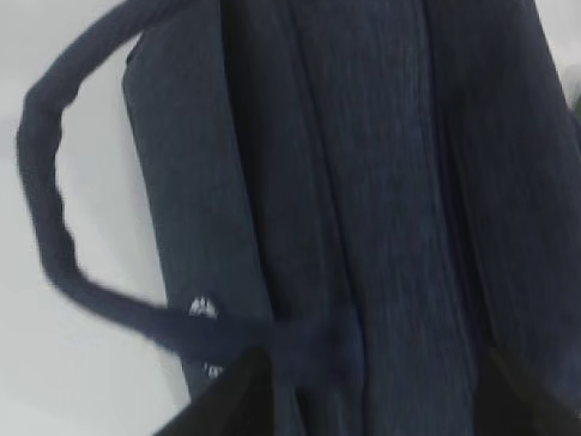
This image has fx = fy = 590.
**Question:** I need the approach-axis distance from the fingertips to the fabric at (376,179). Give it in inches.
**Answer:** Approximately 2.4 in.

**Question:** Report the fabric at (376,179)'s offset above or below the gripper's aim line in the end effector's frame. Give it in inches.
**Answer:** 1.2 in up.

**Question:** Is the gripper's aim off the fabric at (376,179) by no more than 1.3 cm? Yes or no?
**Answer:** no

